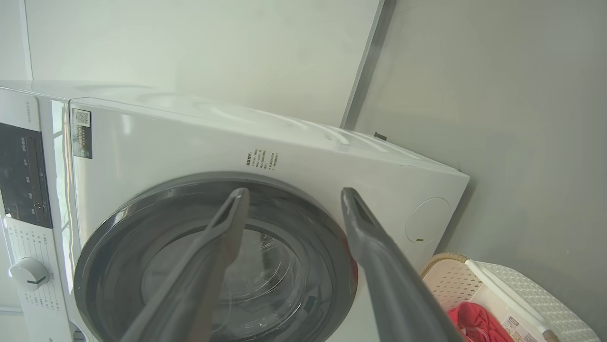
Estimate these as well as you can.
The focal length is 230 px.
<question>Find the distance between the point at (64, 107) and the camera.</question>
<answer>The camera depth at the point at (64, 107) is 275 mm.</answer>
<question>camera to the point at (195, 209) longer than camera to the point at (417, 231)?</question>
<answer>No.</answer>
<question>In this picture, how far from the camera is the point at (536, 118)?</question>
<answer>The distance from the camera to the point at (536, 118) is 392 mm.</answer>
<question>the point at (493, 193) vs the point at (445, 112), which is further away</question>
<answer>Ranking the point at (493, 193) and the point at (445, 112) by depth, the farther comes out as the point at (445, 112).</answer>
<question>Please tell me the depth of the point at (273, 132) as seen from the camera.</question>
<answer>The camera is separated from the point at (273, 132) by 392 mm.</answer>
